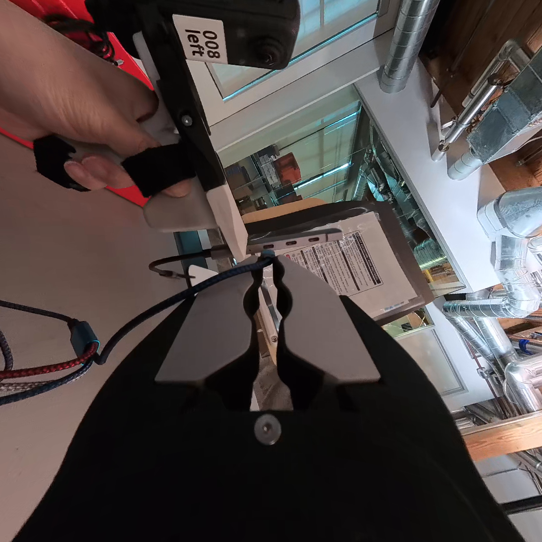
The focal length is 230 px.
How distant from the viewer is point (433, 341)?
138.61 inches

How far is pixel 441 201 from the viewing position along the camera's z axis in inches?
99.52

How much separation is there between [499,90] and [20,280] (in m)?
3.124

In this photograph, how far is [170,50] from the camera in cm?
12.1

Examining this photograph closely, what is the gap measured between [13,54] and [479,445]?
3.397m

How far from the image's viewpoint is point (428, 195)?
101.07 inches

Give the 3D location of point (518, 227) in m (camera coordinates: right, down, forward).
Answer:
(2.212, -0.393, 2.035)

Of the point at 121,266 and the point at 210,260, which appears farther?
the point at 210,260

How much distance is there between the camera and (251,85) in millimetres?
2866

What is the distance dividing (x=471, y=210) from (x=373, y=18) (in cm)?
247.9

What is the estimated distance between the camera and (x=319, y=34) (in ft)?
8.827

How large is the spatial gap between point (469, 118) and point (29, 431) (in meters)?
3.059

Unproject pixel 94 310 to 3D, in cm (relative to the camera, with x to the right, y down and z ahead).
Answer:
(-20.2, 4.5, 26.1)

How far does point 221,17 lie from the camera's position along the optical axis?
0.139m

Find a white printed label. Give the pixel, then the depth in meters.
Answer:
(202, 39), 0.154 meters

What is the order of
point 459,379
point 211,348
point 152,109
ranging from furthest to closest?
point 459,379 > point 152,109 > point 211,348

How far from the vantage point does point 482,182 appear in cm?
247.2

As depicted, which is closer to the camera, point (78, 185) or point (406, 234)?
point (78, 185)
